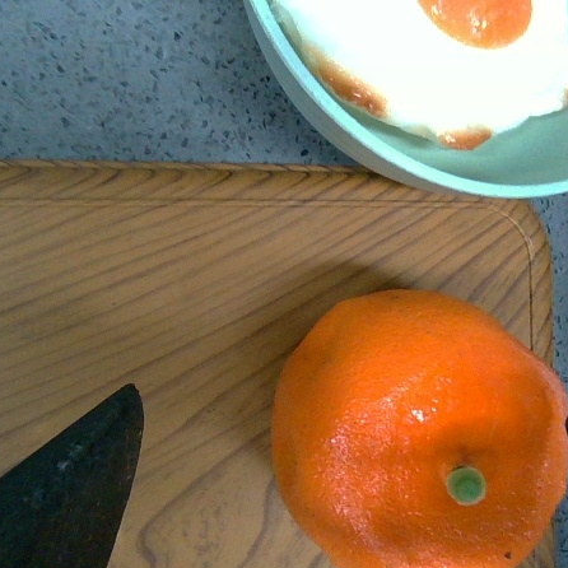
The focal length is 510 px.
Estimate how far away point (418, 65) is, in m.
0.15
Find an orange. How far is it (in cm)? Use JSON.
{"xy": [422, 448], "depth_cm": 10.1}
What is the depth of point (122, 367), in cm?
14.2
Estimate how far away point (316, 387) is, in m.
0.11
